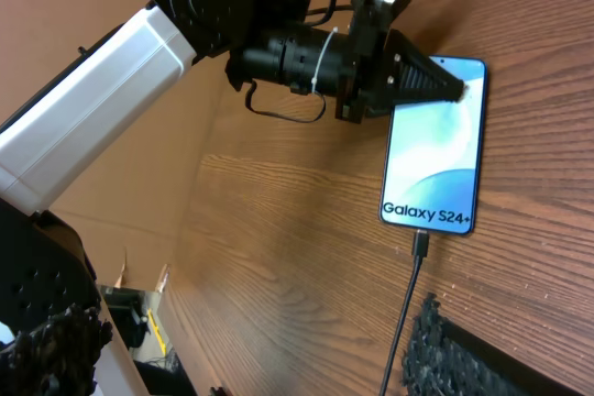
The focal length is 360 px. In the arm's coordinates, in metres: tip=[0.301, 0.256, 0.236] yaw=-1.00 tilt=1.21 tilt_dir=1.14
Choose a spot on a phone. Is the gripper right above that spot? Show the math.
Phone: pixel (432, 157)
Where the gripper would land: (587, 360)
Gap right in the image: about -0.045 m
Gap up in the image: about 0.162 m
Image right, in the arm's axes = (cos(yaw), sin(yaw)) = (cos(-1.00), sin(-1.00)) = (0.540, -0.841)
Image up, in the arm's axes = (-sin(yaw), cos(yaw)) = (0.841, 0.540)
Move = gap right * image right + gap up * image up = -0.045 * (0.540, -0.841) + 0.162 * (0.841, 0.540) = (0.112, 0.125) m
Goal = tip + move = (0.301, 0.256) + (0.112, 0.125) = (0.413, 0.381) m
Length of the move = sqrt(0.112^2 + 0.125^2) = 0.168 m
Lined up (within 0.02 m)? 0.168 >= 0.02, so no
